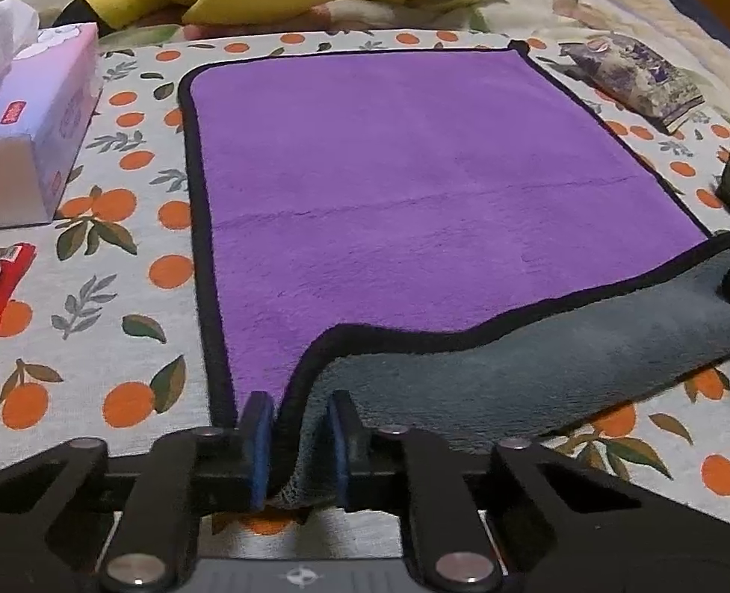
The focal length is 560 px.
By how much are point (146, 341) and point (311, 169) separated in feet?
0.447

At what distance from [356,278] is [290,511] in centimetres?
10.8

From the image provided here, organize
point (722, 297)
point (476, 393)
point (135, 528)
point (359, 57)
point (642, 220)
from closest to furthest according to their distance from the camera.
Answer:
point (135, 528) < point (476, 393) < point (722, 297) < point (642, 220) < point (359, 57)

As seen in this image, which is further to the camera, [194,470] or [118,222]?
[118,222]

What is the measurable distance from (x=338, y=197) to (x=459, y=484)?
215 mm

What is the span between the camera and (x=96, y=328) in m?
0.214

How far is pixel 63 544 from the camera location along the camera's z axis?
2.54 inches

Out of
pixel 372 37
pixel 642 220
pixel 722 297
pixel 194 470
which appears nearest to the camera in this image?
pixel 194 470

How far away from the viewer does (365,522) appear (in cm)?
17.4

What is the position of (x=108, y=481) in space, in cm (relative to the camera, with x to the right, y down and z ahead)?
(-4.3, 3.2, 8.4)

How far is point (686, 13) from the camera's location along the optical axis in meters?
0.764

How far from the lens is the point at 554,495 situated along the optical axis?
0.258ft

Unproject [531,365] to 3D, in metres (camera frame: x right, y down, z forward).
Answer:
(0.061, 0.025, 0.197)

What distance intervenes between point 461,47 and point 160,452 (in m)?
0.465

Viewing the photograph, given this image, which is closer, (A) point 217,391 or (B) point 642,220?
(A) point 217,391

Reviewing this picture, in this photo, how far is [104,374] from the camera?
199mm

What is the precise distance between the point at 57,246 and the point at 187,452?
0.199m

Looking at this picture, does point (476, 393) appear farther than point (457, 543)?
Yes

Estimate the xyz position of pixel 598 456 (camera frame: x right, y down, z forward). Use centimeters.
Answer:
(9.2, 6.3, 19.8)

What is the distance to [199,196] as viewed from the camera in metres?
0.275

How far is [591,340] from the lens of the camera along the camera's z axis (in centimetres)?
21.3

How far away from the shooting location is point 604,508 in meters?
0.079

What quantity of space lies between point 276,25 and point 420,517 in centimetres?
50.9
